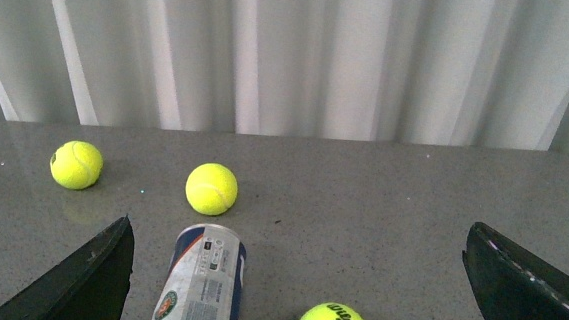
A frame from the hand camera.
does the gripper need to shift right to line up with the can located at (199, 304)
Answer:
nope
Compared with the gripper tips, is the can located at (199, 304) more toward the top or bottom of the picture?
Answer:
bottom
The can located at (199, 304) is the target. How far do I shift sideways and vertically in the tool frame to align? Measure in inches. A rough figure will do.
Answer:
2 inches to the left, then 8 inches down
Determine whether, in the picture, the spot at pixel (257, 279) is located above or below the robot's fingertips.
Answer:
below
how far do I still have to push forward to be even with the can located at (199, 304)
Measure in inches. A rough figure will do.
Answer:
about 5 inches
